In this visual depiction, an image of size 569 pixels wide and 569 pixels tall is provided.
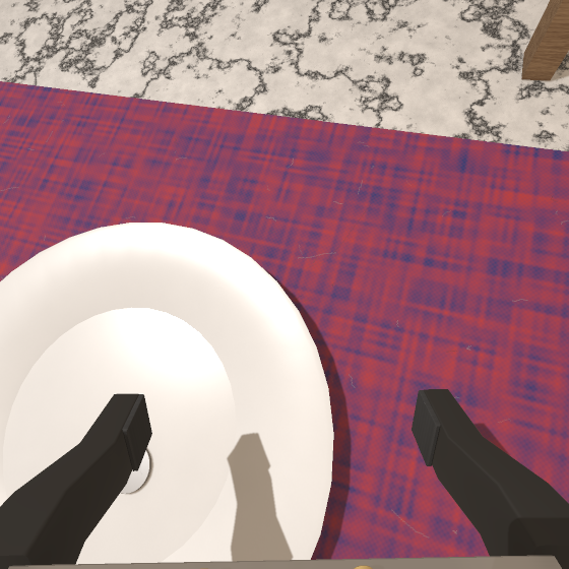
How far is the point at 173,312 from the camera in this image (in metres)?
0.216

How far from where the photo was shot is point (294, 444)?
0.177m

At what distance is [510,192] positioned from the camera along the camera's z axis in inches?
8.27

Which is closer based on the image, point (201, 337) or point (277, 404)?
point (277, 404)

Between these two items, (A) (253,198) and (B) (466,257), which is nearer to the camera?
(B) (466,257)

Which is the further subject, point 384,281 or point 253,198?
point 253,198

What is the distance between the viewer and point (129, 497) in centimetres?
19.0

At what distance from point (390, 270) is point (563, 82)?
1415 millimetres

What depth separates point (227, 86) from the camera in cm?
140.3

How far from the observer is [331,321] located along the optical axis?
20.4 centimetres

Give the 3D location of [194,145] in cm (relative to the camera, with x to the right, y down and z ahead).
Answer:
(-6.1, -9.4, 25.6)

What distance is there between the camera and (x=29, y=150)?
0.280 metres

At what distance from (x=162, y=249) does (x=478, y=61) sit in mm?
1453

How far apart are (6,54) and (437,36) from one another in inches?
71.14

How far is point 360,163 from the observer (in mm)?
231

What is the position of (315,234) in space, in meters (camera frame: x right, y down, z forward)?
(0.018, -0.030, 0.222)

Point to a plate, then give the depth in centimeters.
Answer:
[195, 381], 20.3 centimeters

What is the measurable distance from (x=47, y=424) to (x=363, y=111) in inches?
51.69
